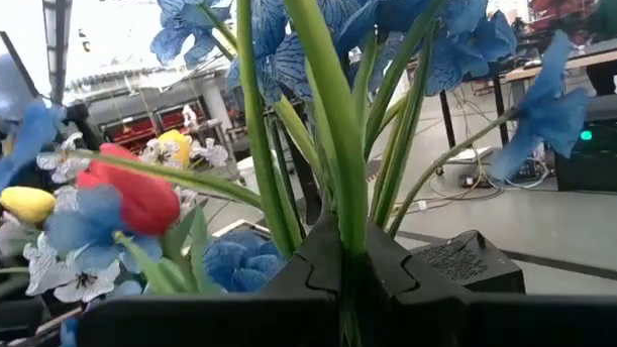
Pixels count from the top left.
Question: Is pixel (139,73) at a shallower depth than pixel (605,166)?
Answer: No.

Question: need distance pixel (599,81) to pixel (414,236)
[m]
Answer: Approx. 1.71 meters.

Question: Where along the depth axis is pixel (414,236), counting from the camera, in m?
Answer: Approx. 2.26 meters.

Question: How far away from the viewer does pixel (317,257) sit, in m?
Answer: Approx. 0.07 meters.

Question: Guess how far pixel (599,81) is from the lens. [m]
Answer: Approx. 2.23 meters.

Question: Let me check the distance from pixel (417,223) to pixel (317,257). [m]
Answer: Approx. 2.52 meters.

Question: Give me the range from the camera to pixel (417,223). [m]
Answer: Approx. 2.43 meters.

